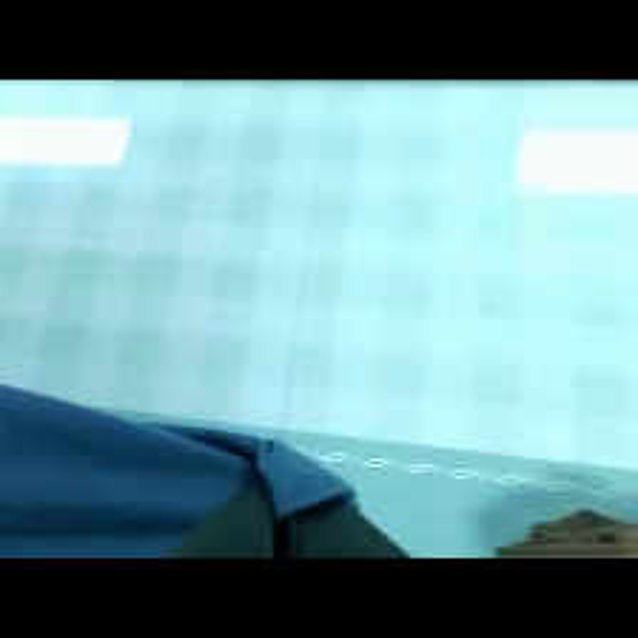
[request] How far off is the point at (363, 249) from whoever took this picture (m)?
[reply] The distance between the lens and the point at (363, 249) is 0.619 metres.
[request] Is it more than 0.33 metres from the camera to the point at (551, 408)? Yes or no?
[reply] Yes
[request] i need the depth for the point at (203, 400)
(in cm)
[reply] From where the picture was taken, the point at (203, 400) is about 59.2 centimetres away.
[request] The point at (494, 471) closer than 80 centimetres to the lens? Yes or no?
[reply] Yes
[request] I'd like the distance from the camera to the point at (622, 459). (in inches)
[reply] The distance from the camera to the point at (622, 459) is 20.6 inches.
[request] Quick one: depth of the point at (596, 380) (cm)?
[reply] From where the picture was taken, the point at (596, 380) is about 54.6 centimetres away.
